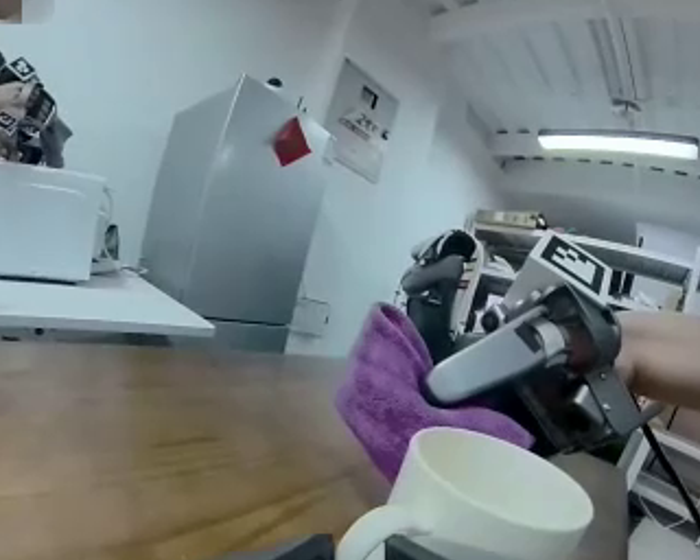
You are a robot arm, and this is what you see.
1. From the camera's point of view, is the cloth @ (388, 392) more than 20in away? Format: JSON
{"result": false}
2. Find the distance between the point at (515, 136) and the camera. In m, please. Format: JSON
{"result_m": 3.72}
